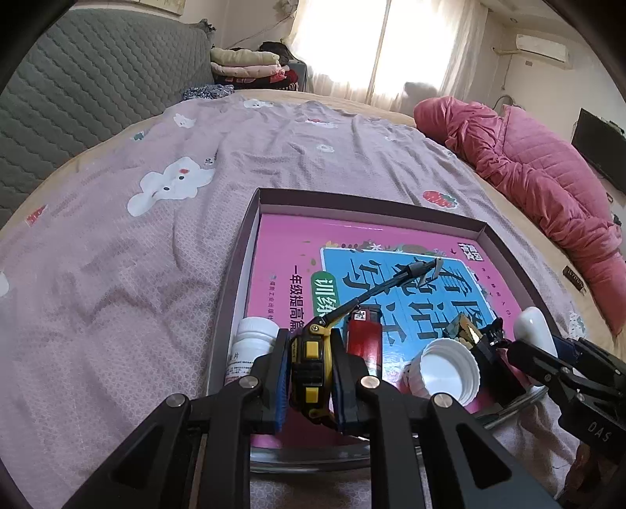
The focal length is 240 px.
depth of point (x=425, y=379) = 12.5 cm
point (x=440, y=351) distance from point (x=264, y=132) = 49.8 cm
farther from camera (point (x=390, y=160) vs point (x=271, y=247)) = Point (x=390, y=160)
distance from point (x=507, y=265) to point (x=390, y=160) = 31.5 cm
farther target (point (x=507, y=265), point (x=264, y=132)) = Point (x=264, y=132)
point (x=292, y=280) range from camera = 18.2 cm
